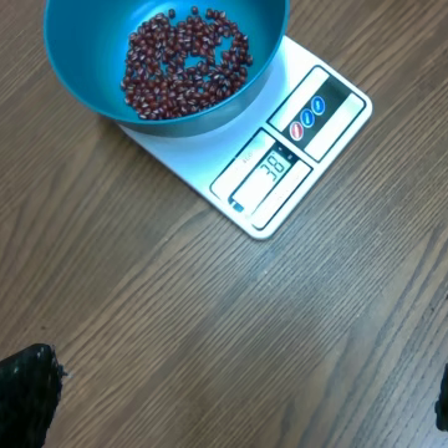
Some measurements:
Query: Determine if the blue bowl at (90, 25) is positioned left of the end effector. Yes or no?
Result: yes
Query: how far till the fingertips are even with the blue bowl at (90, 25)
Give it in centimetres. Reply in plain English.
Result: Along the tool axis, the blue bowl at (90, 25) sits beyond the tool tip by 27.3 centimetres.
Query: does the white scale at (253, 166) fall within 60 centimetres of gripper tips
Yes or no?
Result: yes
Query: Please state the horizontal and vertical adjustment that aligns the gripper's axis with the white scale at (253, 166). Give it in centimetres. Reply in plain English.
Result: In the tool frame, pointing the fingers straight at the white scale at (253, 166) calls for a shift of 0.3 centimetres left and 2.9 centimetres down.
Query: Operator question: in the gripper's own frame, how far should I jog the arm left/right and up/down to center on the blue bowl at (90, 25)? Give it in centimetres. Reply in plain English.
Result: The in-plane displacement from the gripper axis to the blue bowl at (90, 25) amounts to 12.8 centimetres left and 7.4 centimetres up.
